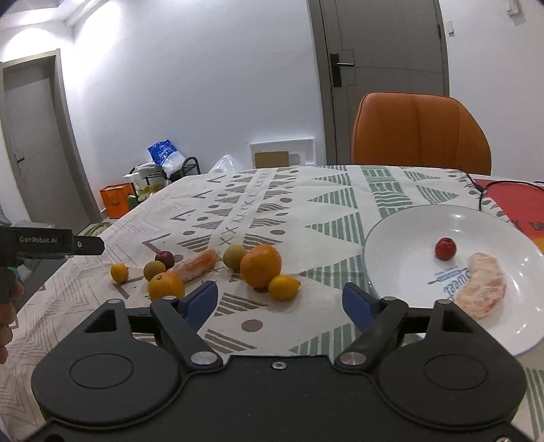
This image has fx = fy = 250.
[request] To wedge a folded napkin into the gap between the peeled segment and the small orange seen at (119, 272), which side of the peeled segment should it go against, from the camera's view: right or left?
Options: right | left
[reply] left
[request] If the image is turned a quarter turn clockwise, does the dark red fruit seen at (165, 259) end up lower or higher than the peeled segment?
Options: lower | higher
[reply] higher
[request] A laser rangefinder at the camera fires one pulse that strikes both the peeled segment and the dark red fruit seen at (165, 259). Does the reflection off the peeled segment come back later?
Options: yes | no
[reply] no
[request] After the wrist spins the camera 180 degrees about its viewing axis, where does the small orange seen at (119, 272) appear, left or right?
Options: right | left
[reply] right
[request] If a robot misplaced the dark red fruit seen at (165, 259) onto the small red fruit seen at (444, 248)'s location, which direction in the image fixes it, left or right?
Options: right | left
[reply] left
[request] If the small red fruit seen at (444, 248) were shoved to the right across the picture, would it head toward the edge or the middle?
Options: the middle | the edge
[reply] the edge
